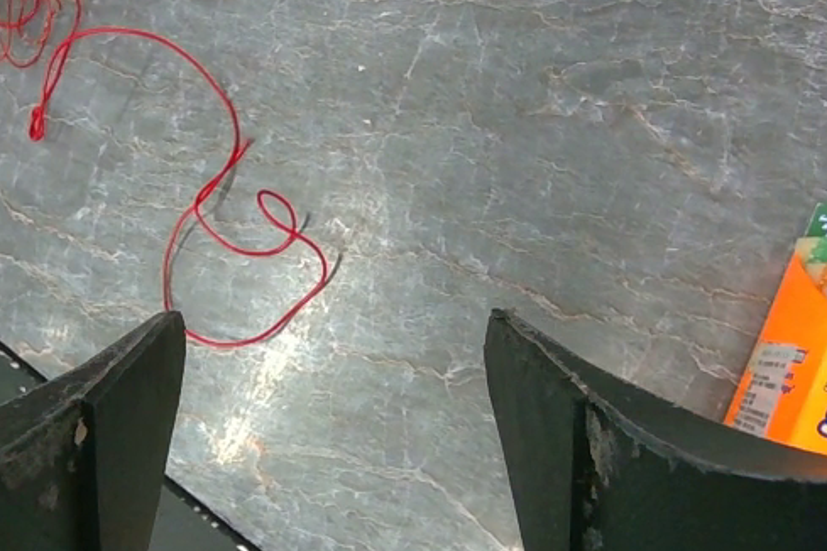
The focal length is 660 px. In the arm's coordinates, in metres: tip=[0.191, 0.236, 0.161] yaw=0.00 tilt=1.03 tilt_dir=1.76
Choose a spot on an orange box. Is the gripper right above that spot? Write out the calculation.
Orange box: pixel (822, 372)
Going straight down, the gripper lands at: (435, 328)
Offset right in the picture ≈ 0.124 m
Offset up in the picture ≈ -0.014 m
Picture right, in the arm's axes = (cos(yaw), sin(yaw)) = (cos(0.00), sin(0.00)) = (1.000, 0.000)
Picture up, in the arm's axes = (-sin(yaw), cos(yaw)) = (0.000, 1.000)
Move = offset right · picture right + offset up · picture up = 0.124 · (1.000, 0.000) + (-0.014) · (0.000, 1.000) = (0.124, -0.014) m
Target = tip + move = (0.191, 0.236) + (0.124, -0.014) = (0.315, 0.222) m
Length of the move = √(0.124² + (-0.014)²) = 0.125 m
Lined up (within 0.02 m)? 0.125 ≥ 0.02, so no
